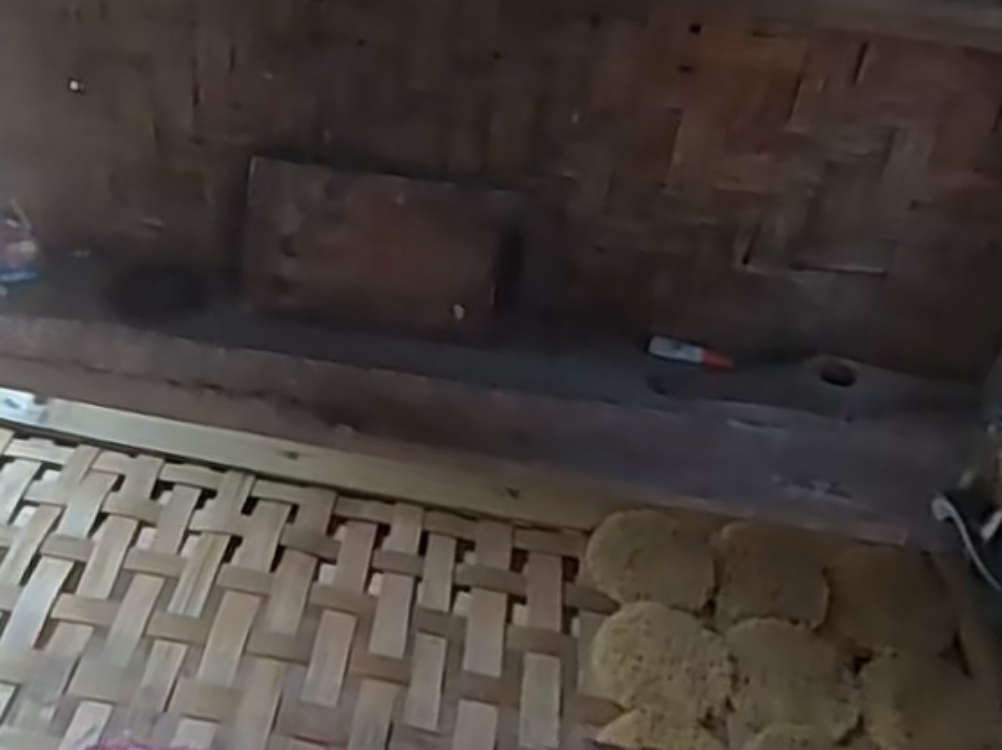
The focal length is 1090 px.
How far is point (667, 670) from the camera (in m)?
0.637
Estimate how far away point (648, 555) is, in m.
0.698
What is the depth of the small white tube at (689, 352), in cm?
108.3
